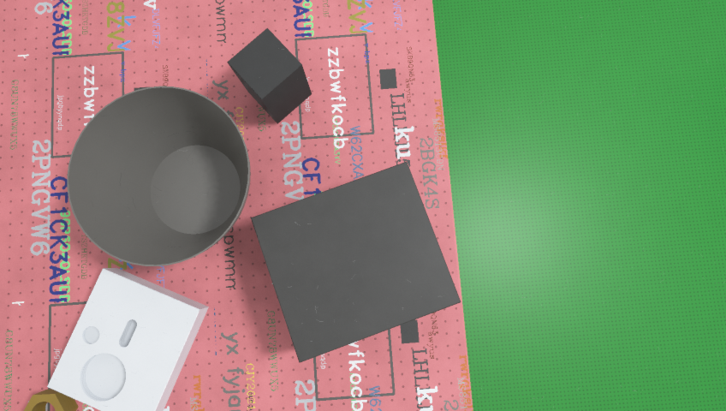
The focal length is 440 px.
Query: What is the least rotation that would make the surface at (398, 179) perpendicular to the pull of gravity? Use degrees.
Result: 0
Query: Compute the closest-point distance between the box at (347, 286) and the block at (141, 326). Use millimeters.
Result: 73
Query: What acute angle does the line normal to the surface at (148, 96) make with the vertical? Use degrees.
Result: 77
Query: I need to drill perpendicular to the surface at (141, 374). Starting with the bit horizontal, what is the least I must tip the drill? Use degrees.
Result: 90
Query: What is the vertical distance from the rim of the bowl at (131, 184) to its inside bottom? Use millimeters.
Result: 71
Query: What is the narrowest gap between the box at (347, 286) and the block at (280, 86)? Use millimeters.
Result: 85
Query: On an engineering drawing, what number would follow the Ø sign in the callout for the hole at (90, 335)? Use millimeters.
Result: 15
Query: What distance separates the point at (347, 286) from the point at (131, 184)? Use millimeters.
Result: 212
